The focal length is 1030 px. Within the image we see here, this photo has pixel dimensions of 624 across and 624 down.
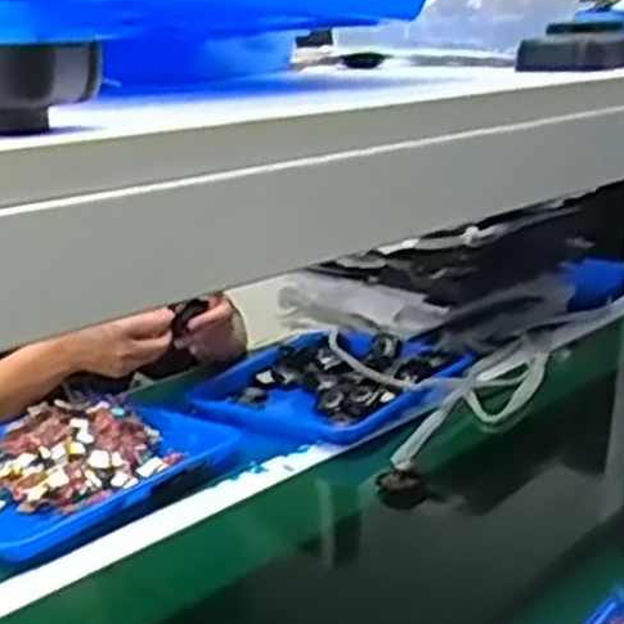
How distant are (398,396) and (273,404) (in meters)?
0.165

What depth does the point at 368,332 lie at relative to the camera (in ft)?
4.754

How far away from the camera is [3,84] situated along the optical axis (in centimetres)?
29.7

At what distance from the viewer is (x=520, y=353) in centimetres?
143.7

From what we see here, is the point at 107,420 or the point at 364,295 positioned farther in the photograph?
the point at 364,295

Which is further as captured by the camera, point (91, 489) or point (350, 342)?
point (350, 342)

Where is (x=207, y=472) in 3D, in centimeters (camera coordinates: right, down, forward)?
(-10.8, 16.6, 104.9)

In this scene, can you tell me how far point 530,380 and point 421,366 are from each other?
0.135m

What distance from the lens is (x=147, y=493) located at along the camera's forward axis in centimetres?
99.0

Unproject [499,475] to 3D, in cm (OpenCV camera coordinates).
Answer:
(27.9, 24.6, 155.9)

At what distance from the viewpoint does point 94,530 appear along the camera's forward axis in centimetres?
91.2

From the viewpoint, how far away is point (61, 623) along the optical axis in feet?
4.666

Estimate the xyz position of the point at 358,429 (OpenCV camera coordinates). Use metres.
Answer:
(0.049, 0.126, 1.108)

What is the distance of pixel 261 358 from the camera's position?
1329mm

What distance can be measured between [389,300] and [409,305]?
33mm

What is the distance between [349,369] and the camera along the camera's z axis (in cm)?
128.8

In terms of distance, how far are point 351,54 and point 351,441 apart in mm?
496

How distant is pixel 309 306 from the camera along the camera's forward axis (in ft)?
4.928

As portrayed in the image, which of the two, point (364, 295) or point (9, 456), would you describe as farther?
point (364, 295)

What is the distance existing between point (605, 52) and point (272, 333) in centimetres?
100.4

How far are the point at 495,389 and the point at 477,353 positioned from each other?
14.5 centimetres
